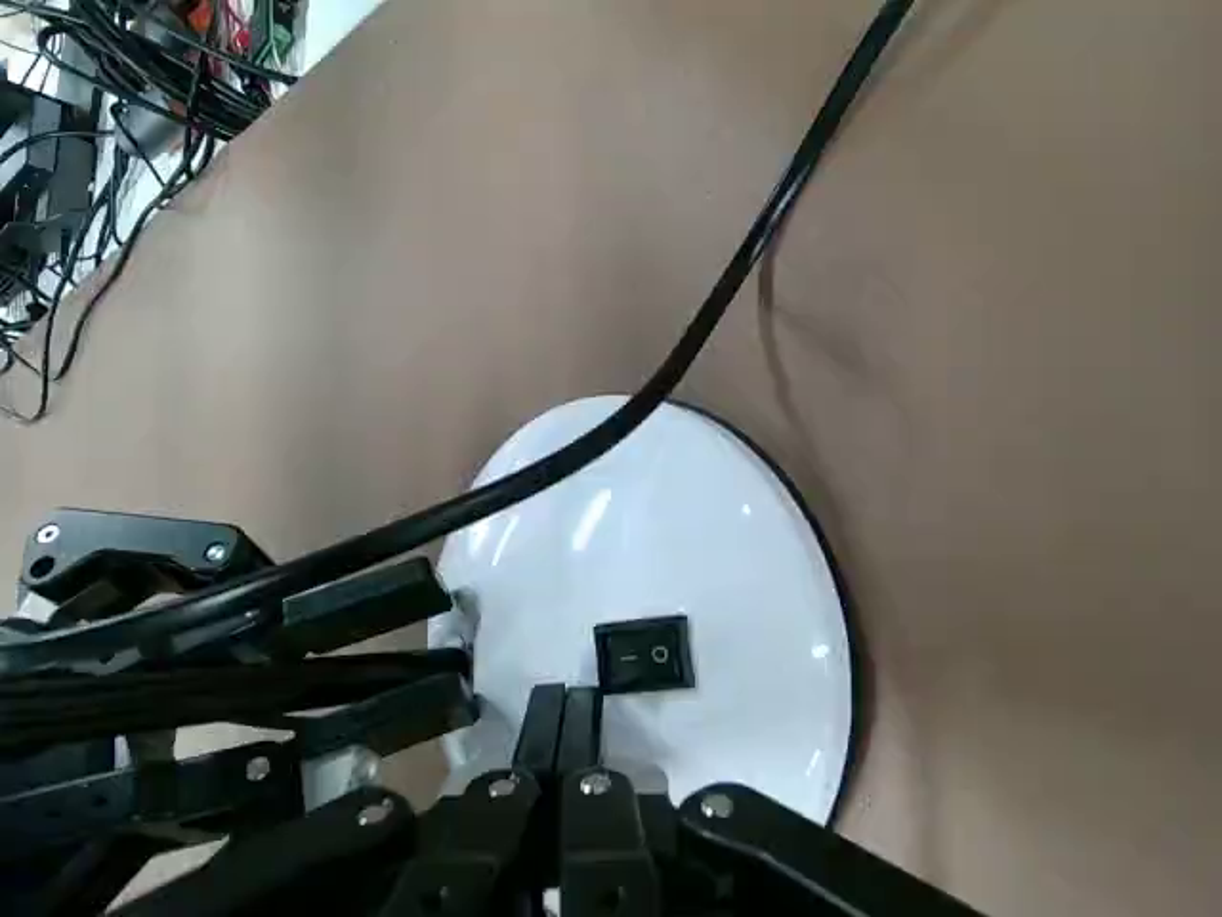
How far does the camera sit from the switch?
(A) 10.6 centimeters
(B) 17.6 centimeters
(B)
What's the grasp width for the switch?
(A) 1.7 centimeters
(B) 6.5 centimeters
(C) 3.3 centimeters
(A)
